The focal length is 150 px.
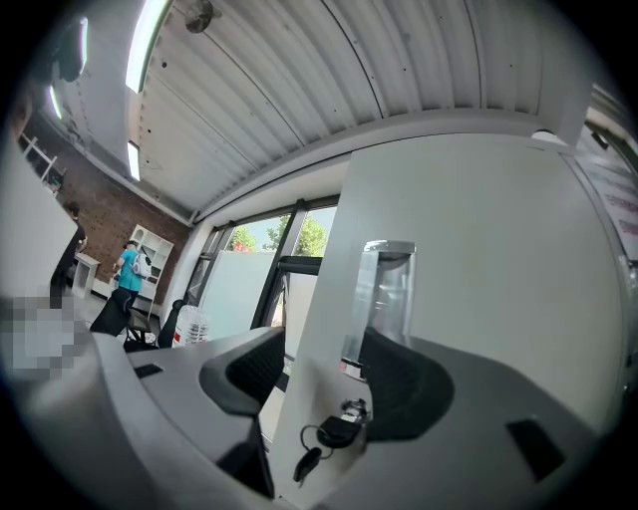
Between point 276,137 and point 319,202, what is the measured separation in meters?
0.76

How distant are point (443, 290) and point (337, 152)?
1.24 meters

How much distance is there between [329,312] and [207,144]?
7.344ft

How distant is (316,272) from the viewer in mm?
1062

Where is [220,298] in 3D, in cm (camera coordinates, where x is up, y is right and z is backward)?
(-58.1, -134.4, -175.8)

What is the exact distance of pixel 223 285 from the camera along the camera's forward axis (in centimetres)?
182.7

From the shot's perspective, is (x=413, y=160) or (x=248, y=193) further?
(x=248, y=193)

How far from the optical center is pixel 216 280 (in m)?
2.01

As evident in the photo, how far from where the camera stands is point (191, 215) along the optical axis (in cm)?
308.7

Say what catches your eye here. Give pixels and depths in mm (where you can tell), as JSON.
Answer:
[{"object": "upright handle", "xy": [384, 300], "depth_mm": 105}, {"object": "key", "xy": [339, 430]}]

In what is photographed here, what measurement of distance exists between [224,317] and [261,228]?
120.1 cm

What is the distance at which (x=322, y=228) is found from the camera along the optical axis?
4.377ft

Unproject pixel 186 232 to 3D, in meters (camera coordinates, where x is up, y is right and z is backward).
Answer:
(0.593, -3.543, -3.175)

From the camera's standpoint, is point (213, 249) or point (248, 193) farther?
point (213, 249)

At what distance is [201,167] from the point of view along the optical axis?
1.67 metres

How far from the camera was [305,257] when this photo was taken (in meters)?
1.15

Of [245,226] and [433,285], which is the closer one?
[433,285]

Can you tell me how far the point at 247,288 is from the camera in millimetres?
1512
